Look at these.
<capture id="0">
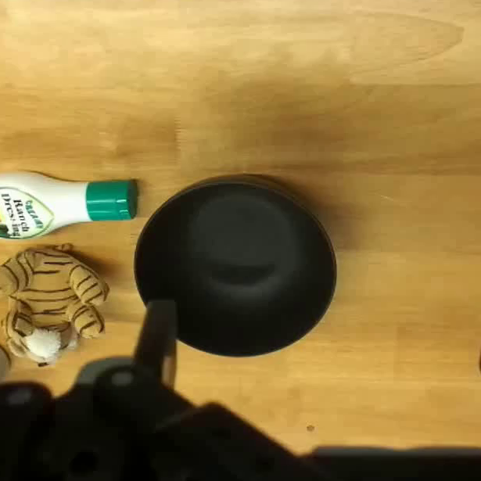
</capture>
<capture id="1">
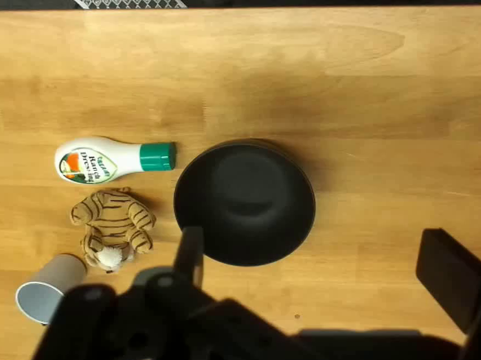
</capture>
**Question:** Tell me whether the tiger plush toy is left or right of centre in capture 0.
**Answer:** Left.

